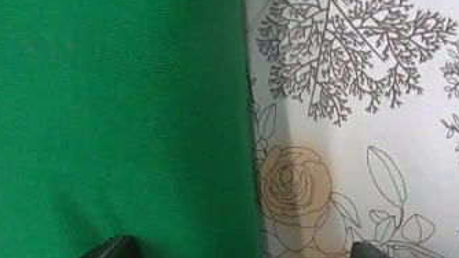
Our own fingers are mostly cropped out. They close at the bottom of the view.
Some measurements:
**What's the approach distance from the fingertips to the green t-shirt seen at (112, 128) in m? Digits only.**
0.023

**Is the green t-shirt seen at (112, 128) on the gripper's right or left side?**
left

